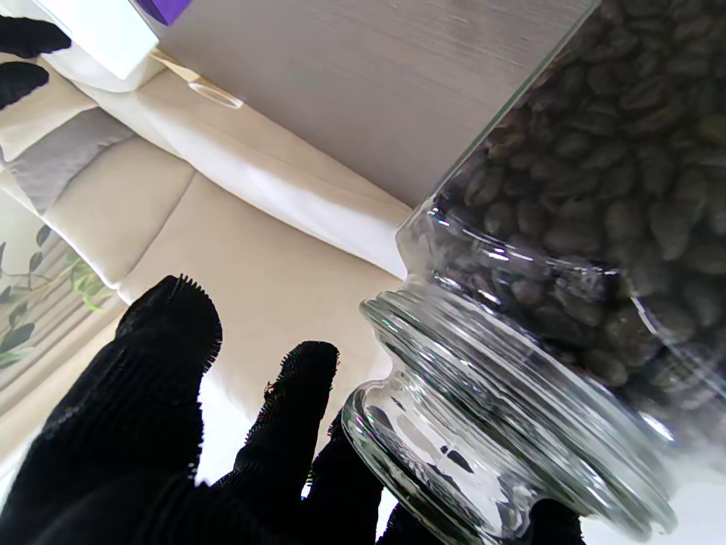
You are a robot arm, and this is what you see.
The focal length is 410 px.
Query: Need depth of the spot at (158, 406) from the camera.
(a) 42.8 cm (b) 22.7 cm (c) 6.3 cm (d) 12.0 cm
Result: (c)
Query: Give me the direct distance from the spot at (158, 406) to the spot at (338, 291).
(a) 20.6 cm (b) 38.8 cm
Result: (b)
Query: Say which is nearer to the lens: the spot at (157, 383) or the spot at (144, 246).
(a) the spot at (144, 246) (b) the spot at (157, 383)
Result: (b)
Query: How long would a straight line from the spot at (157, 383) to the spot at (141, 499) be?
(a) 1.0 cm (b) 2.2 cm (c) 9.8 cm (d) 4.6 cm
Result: (b)
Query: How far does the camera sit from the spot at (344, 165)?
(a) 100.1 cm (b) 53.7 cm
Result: (b)
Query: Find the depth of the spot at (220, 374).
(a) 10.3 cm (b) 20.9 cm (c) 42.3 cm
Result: (c)
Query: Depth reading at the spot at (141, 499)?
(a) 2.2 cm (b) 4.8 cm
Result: (b)
